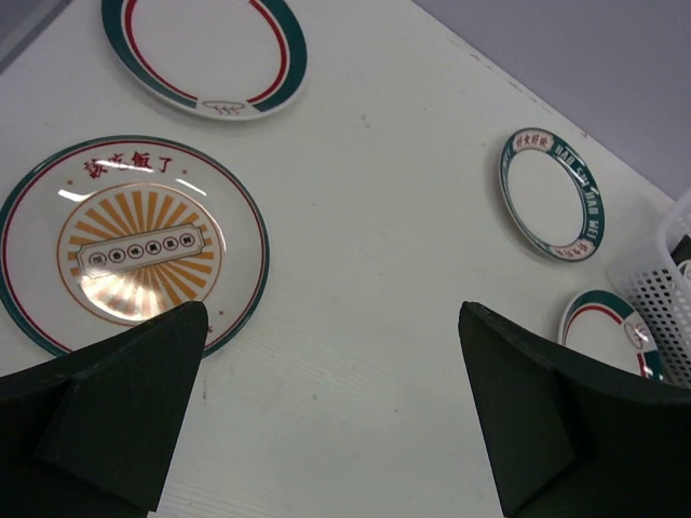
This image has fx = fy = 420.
L/R of the plate at <184, 48> w.r.t. gripper: left
camera-to-plate at <184, 48> distance (centimeters): 41.3
